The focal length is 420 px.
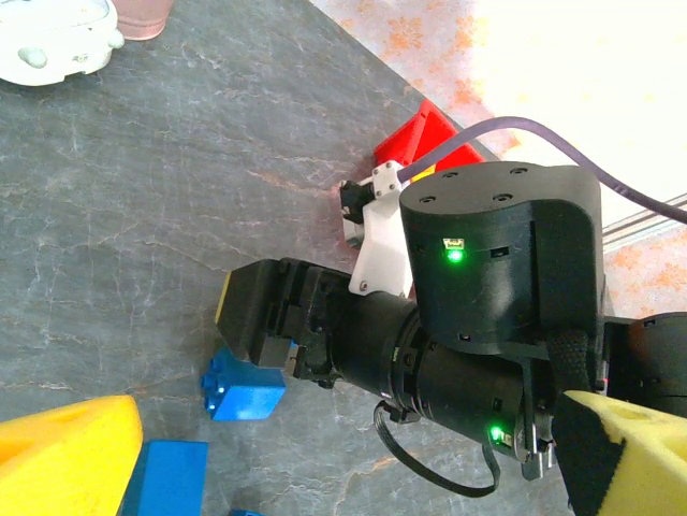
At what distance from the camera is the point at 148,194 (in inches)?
12.03

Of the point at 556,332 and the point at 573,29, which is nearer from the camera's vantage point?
the point at 556,332

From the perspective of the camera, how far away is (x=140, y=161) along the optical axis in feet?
1.02

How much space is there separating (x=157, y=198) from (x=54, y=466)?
0.26 m

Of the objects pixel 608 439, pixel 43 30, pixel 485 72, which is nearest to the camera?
pixel 608 439

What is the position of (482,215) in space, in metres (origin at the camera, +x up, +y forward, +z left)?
(0.014, 0.136, -0.046)

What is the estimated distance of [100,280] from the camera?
0.865 ft

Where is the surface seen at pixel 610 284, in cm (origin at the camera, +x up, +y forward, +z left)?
(-5.3, 87.6, -56.9)

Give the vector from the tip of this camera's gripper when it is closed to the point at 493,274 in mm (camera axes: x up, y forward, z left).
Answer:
(29, 51, -52)

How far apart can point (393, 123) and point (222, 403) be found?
428 mm

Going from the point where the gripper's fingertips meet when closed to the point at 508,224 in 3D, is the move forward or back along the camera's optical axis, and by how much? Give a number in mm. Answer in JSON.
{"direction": "forward", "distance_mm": 43}

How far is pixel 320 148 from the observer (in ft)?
1.45

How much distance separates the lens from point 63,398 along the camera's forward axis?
0.752 ft

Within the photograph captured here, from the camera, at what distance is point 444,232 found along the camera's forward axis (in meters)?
0.14

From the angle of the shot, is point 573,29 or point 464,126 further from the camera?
point 464,126

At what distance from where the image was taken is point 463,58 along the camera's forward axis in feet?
2.04

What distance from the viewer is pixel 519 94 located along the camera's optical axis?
2.171ft

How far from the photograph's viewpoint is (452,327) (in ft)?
0.53

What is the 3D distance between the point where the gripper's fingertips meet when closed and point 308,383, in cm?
24.3

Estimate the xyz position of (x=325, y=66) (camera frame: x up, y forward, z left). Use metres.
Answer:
(0.234, 0.511, 0.015)

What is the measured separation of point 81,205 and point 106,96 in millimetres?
97

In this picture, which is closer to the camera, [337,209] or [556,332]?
[556,332]

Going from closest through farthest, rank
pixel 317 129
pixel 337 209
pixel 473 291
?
pixel 473 291 < pixel 337 209 < pixel 317 129

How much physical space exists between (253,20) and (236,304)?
14.11 inches

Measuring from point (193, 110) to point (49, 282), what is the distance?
0.19 metres

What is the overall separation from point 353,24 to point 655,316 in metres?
0.55

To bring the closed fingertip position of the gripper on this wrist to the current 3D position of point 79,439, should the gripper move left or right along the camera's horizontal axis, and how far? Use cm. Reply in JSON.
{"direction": "left", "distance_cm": 4.9}
